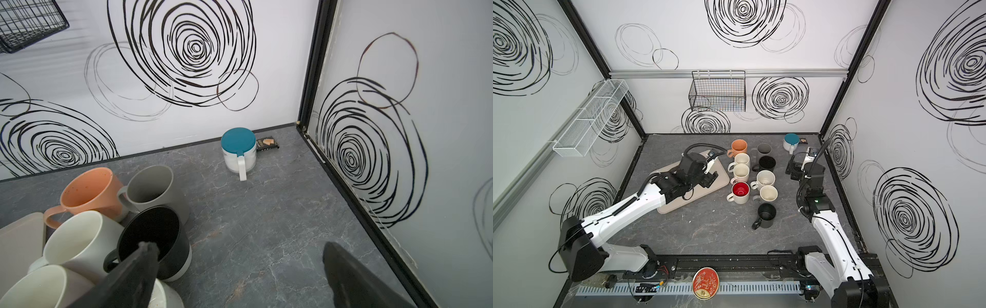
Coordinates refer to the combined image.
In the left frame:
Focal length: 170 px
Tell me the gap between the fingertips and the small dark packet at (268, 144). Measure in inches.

The small dark packet at (268, 144) is 16.2 in away.

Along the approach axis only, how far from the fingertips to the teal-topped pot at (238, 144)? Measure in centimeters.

About 30.6 cm, forward only.

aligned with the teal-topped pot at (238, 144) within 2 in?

nope

